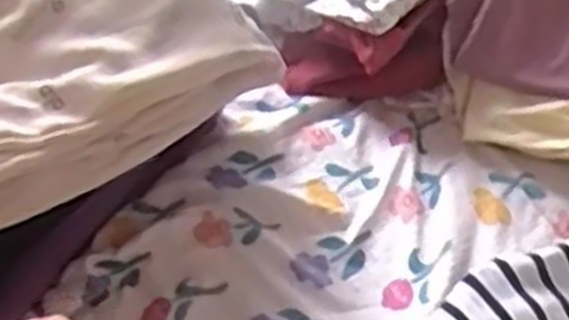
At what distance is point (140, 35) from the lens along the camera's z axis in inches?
26.17

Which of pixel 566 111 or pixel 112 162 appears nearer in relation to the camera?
pixel 112 162

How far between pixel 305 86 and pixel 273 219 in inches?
5.58

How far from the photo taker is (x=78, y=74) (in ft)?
2.109

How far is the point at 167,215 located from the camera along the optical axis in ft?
2.355

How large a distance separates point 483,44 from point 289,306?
25.7 cm

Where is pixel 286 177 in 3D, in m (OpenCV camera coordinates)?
(0.002, 0.013, 0.752)

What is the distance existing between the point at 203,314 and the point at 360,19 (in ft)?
0.914

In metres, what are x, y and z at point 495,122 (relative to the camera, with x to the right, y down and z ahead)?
(0.165, -0.030, 0.756)

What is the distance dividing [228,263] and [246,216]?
5.0 centimetres

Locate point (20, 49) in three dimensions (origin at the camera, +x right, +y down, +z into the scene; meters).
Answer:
(-0.187, -0.078, 0.660)

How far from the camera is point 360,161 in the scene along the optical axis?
766mm

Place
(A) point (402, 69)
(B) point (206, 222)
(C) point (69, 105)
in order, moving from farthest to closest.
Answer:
(A) point (402, 69)
(B) point (206, 222)
(C) point (69, 105)

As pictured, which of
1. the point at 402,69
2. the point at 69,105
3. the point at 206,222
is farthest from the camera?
the point at 402,69

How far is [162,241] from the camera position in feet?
2.309

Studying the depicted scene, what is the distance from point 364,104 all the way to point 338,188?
103 millimetres

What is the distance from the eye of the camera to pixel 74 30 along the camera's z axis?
66.6cm

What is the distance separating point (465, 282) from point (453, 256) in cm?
3.3

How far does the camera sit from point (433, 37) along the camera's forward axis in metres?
0.792

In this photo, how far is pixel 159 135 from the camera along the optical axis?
2.192 ft

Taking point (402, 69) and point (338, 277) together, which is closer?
point (338, 277)

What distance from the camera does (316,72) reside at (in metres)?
0.828
